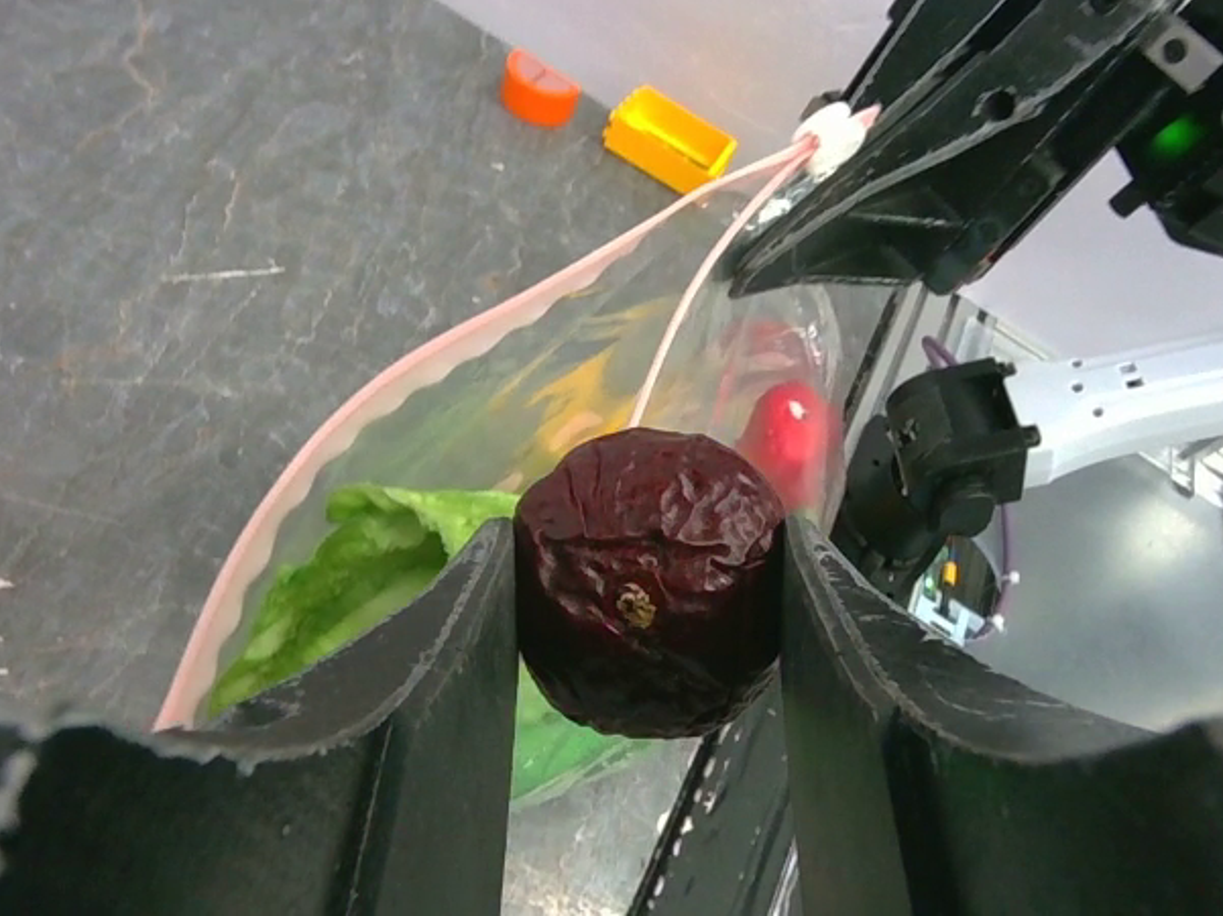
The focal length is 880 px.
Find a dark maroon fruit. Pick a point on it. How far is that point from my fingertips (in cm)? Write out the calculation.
Where the fingertips would meet: at (653, 540), depth: about 14.9 cm
Dark maroon fruit: at (648, 528), depth: about 13.4 cm
Ahead = object depth - fingertip depth = 13.4 - 14.9 = -1.5 cm
Right of the fingertips: about -0.1 cm
Down from the fingertips: about -0.4 cm
Straight-line distance = sqrt(ahead^2 + right^2 + down^2) = sqrt((-1.5)^2 + (-0.1)^2 + (-0.4)^2) = 1.6 cm
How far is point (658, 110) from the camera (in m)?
0.766
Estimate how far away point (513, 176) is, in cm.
68.9
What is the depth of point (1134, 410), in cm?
48.2
